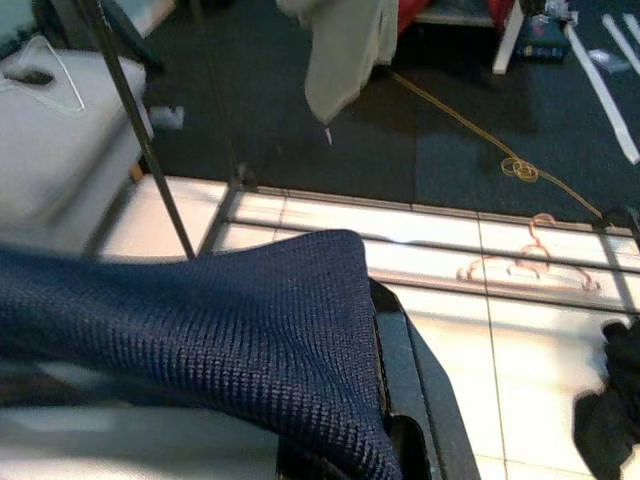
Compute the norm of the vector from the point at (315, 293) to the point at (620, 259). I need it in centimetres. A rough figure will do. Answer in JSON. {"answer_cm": 119}
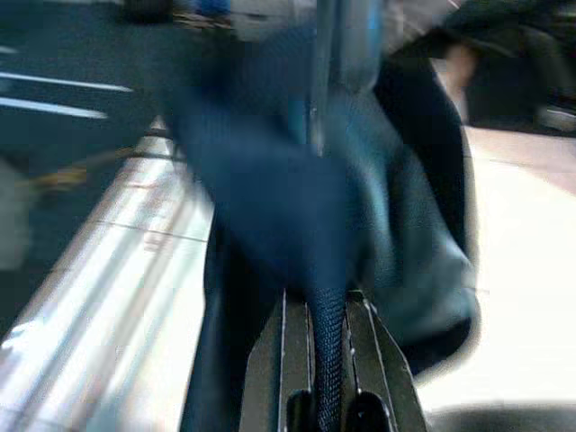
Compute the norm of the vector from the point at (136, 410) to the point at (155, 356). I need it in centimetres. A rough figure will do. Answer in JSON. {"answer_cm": 12}
